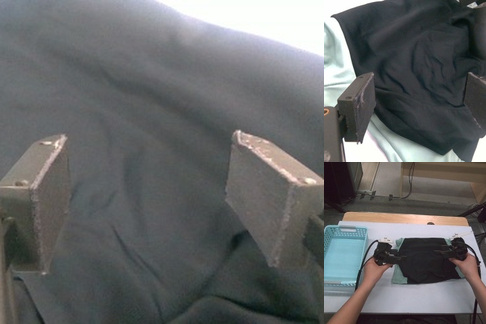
Q: Camera distance of the black garment at (146, 81) in centimetres?
A: Around 17.8 cm
Q: Camera distance of the surface at (119, 150) in centimetres?
A: Around 17.0 cm
Q: Camera distance of the surface at (18, 146) in centimetres?
A: Around 18.2 cm
Q: Camera distance of the surface at (166, 227) in centimetres?
A: Around 14.8 cm
Q: Camera distance of the surface at (315, 62) in centimetres?
A: Around 16.0 cm
Q: Camera distance of the surface at (18, 242) in centimetres?
A: Around 7.2 cm
Q: Range to the surface at (73, 147) in centimetres?
A: Around 17.6 cm
